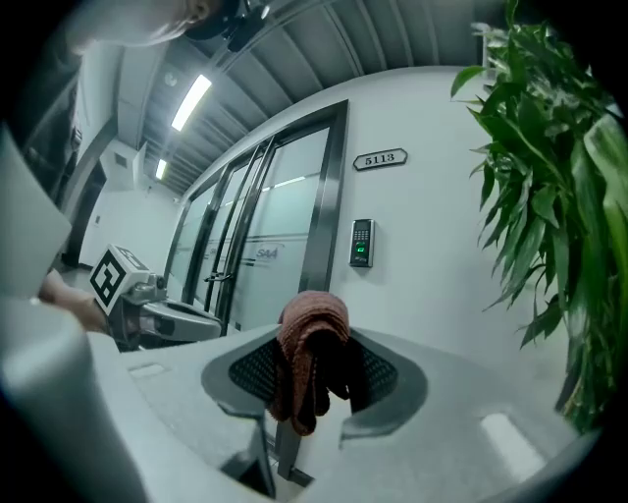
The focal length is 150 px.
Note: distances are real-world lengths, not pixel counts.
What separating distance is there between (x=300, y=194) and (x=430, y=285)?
0.837m

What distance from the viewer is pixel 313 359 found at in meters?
0.073

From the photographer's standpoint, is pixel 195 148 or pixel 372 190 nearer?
pixel 372 190

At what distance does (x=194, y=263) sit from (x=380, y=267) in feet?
6.025

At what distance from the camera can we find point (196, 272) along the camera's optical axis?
140.1 cm

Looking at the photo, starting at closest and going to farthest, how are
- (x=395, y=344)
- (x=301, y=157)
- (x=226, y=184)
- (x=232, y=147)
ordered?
(x=395, y=344), (x=301, y=157), (x=226, y=184), (x=232, y=147)

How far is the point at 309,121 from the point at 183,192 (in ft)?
16.250

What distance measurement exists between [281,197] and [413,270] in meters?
0.916

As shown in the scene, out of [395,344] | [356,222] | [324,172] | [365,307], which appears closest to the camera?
[395,344]

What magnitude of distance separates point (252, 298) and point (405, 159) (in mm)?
1117

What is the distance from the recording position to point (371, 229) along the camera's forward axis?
531 millimetres

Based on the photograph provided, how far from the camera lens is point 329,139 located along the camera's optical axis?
0.928 meters

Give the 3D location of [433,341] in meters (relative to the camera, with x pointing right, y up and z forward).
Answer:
(0.366, -0.280, 0.348)

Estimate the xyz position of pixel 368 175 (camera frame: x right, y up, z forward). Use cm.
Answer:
(25.2, 36.4, 64.2)

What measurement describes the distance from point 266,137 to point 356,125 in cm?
110.2

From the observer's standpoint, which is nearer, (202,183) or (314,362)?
(314,362)

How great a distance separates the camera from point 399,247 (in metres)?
0.491

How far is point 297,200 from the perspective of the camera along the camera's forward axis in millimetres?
905

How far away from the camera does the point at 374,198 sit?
595mm

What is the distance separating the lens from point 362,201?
619mm

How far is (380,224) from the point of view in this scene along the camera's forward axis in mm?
553

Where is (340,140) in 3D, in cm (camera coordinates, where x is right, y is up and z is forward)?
(14.6, 66.3, 76.6)
